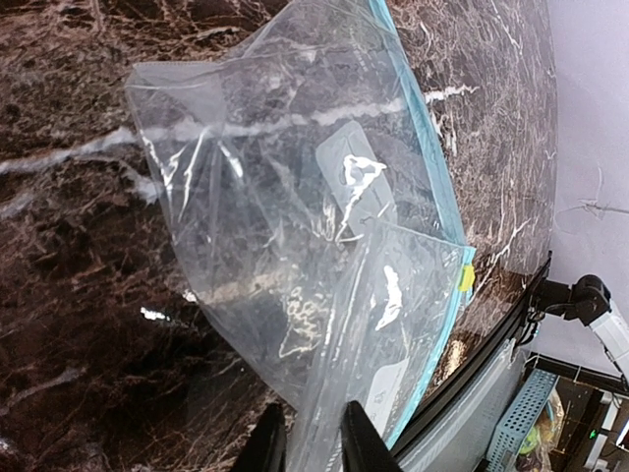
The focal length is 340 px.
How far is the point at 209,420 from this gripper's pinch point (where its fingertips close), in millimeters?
40

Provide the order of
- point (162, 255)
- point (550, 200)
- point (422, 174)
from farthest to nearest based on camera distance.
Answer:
point (550, 200) → point (422, 174) → point (162, 255)

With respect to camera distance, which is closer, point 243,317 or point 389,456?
point 389,456

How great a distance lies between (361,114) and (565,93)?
775 millimetres

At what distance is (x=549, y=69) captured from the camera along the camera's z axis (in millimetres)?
476

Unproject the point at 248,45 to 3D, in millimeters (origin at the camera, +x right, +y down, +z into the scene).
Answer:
(-18, -58, 91)

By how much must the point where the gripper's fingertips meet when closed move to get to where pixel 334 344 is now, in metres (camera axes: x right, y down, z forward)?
(0.009, -0.011, 0.037)

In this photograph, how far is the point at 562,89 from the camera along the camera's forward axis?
0.567 m

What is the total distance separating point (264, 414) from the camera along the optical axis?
82 millimetres

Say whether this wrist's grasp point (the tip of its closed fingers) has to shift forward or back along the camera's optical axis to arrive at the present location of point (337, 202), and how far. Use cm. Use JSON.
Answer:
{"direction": "forward", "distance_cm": 3.4}

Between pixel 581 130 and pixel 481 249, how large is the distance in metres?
0.626

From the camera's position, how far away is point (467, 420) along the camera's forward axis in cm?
36.1

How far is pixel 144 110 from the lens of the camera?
75mm

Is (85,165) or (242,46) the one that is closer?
(85,165)

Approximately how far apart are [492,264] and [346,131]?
0.241m

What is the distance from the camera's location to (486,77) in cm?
22.1

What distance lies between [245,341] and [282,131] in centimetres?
7.0

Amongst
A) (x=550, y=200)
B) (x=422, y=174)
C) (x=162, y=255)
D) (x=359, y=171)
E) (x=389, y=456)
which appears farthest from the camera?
(x=550, y=200)

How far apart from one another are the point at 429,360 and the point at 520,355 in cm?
56.9

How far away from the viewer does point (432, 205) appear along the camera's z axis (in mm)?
173

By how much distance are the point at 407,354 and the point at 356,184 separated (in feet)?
0.318

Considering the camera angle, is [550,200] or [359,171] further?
[550,200]

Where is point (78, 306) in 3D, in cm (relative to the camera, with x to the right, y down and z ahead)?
(-5.8, 1.8, 7.2)

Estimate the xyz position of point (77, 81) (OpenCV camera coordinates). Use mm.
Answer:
(-55, -38, 62)

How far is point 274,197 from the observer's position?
0.352ft

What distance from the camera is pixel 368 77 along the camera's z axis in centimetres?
12.7

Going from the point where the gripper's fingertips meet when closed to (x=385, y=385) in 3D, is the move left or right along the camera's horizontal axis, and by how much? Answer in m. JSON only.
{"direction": "right", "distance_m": 0.037}
